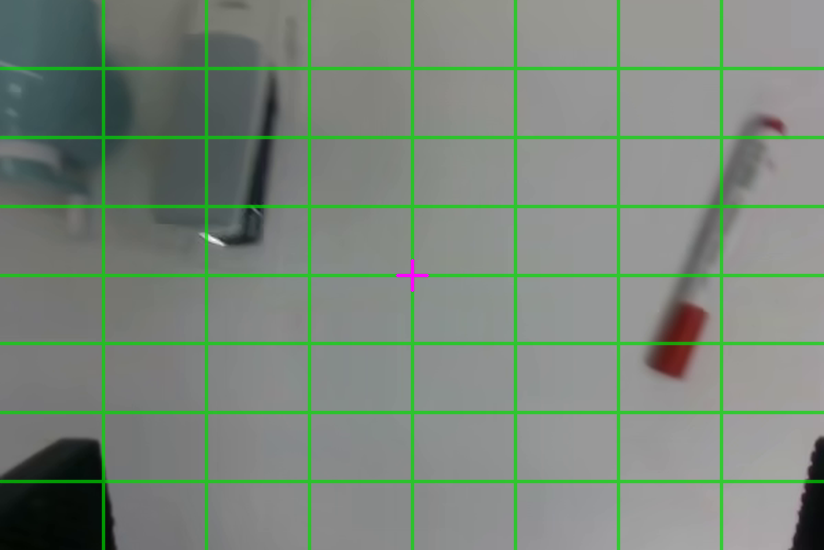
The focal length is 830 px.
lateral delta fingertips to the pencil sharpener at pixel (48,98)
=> Left: 0.163 metres.
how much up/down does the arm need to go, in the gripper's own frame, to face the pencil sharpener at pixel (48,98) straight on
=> Up: 0.010 metres.
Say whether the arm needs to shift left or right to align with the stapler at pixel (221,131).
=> Left.
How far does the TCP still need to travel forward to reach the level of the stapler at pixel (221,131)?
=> 0.267 metres.
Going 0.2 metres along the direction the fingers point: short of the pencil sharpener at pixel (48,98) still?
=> Yes.
